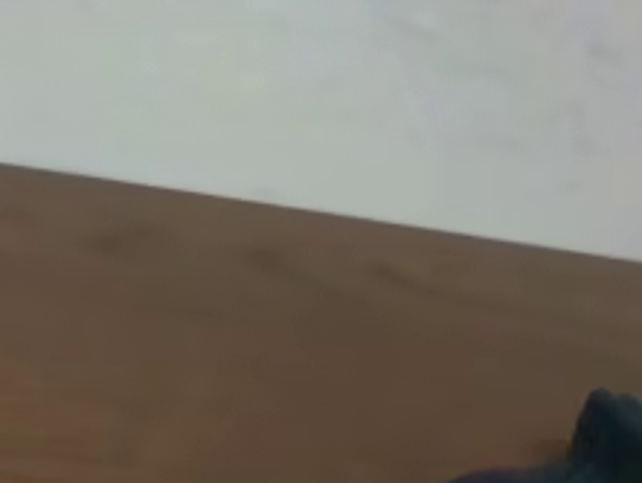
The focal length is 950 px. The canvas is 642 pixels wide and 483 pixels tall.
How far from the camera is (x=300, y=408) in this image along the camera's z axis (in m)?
0.428

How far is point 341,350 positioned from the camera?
48.1 cm

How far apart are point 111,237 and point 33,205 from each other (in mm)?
56

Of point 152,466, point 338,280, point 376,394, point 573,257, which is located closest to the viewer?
point 152,466

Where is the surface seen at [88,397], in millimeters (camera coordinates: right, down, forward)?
(-99, 66, 392)

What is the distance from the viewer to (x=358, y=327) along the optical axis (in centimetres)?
50.7

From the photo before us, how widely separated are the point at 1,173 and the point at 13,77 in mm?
59

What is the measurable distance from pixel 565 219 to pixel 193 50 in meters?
0.262

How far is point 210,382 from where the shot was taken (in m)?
0.425

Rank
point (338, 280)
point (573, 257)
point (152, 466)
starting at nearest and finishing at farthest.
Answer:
point (152, 466) < point (338, 280) < point (573, 257)

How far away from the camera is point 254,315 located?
1.603ft

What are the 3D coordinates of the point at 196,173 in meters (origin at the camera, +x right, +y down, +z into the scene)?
(-0.080, -0.043, 0.601)

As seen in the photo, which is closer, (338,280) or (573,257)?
(338,280)

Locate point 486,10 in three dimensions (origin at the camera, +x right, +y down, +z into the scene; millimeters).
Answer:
(90, -132, 589)

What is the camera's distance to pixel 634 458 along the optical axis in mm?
376

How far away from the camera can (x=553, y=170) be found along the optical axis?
0.639m

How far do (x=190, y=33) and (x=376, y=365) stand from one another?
0.227 m

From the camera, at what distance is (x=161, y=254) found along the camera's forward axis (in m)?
0.522

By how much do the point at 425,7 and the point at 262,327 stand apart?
22.0 centimetres

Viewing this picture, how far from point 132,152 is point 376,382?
22.7 centimetres

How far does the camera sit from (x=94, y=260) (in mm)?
496

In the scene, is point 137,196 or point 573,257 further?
point 573,257

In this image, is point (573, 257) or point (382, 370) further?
point (573, 257)
